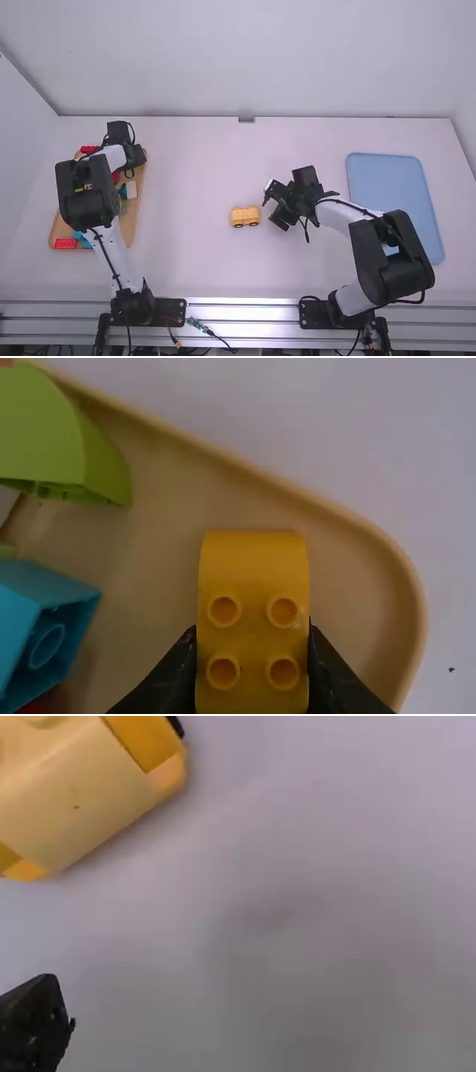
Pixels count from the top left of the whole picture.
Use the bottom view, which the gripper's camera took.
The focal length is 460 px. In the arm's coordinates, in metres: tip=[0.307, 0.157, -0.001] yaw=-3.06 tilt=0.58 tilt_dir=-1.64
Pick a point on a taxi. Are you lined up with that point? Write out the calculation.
Taxi: pixel (52, 777)
Spot straight below the gripper: (279, 966)
Gap right in the image ≈ -0.049 m
Gap up in the image ≈ 0.046 m
Image right, in the arm's axes = (cos(yaw), sin(yaw)) = (cos(-3.06), sin(-3.06)) = (-0.997, -0.082)
Image up, in the arm's axes = (-sin(yaw), cos(yaw)) = (0.082, -0.997)
Move = gap right × image right + gap up × image up = -0.049 × (-0.997, -0.082) + 0.046 × (0.082, -0.997) = (0.053, -0.042) m
New position = tip + move = (0.307, 0.157) + (0.053, -0.042) = (0.360, 0.115) m
Distance to move = √(0.053² + (-0.042)²) = 0.068 m
Lined up (within 0.02 m)? 0.068 ≥ 0.02, so no
